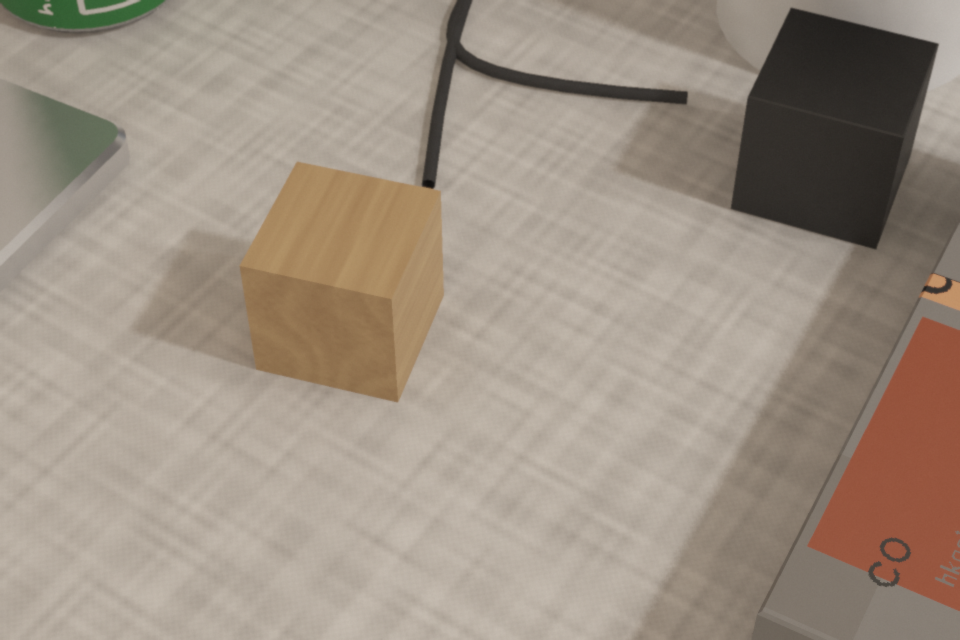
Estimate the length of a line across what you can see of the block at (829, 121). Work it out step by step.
True size ≈ 6.1 cm
Edge pixels: (802, 228), (855, 23)
Apparent size = √((855 - 802)² + (228 - 23)²) = 212 px
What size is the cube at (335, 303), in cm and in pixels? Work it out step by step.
True size ≈ 5.7 cm
Edge pixels: (318, 383), (365, 176)
Apparent size = √((365 - 318)² + (383 - 176)²) = 212 px
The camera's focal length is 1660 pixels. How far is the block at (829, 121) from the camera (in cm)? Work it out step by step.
Distance = focal length · true size / apparent size = 1660 · 6.1 / 212 = 47.8 cm
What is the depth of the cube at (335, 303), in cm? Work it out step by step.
Distance = focal length · true size / apparent size = 1660 · 5.7 / 212 = 44.6 cm
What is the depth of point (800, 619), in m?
0.355
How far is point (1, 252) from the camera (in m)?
0.462
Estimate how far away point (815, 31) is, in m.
0.476
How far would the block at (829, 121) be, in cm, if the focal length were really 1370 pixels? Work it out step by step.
Distance = focal length · true size / apparent size = 1370 · 6.1 / 212 = 39.4 cm
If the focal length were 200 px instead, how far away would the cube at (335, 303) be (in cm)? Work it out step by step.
Distance = focal length · true size / apparent size = 200 · 5.7 / 212 = 5.4 cm
